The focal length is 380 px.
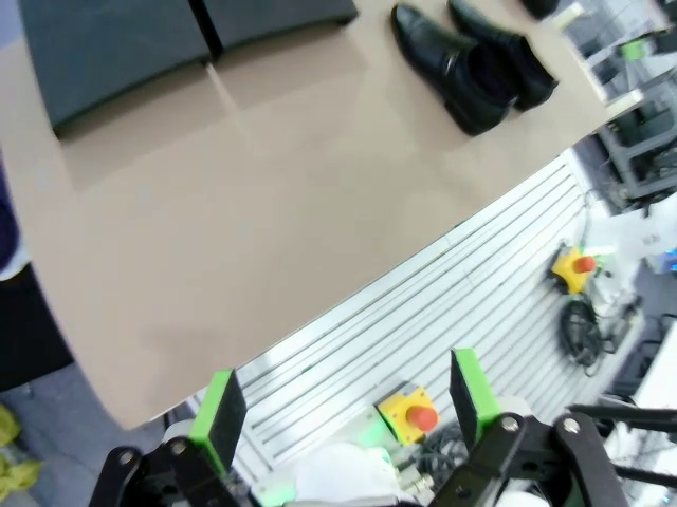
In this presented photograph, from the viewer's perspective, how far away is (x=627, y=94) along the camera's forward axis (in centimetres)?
101.2

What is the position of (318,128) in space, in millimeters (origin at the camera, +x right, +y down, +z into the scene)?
(-30, -178, 500)

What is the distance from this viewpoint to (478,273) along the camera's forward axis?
71.7 cm

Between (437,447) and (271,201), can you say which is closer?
(271,201)

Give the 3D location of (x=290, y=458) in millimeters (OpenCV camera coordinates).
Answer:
(-80, 317, 552)

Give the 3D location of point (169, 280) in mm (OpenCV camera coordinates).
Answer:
(-195, 24, 410)

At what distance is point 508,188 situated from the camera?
0.60 metres

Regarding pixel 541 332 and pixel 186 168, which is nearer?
pixel 186 168

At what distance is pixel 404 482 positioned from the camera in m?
0.55

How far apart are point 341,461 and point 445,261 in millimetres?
396

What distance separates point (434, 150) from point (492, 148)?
0.12 metres

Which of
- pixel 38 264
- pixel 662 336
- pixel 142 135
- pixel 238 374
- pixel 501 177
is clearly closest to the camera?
pixel 38 264

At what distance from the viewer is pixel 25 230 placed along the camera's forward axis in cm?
35.4

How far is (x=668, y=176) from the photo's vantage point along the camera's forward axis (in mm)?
1910

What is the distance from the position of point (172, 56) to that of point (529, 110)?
0.63 m

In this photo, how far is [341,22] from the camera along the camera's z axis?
19.97 inches

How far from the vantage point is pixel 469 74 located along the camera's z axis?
1.682 ft

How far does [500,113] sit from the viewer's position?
523mm

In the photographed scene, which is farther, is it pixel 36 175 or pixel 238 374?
pixel 238 374

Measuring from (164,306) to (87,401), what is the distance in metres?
1.04

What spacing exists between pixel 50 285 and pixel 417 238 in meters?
0.48

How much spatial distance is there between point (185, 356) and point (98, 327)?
0.355 feet

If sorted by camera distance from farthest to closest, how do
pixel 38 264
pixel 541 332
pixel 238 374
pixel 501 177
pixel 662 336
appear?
pixel 662 336 > pixel 541 332 > pixel 501 177 > pixel 238 374 > pixel 38 264
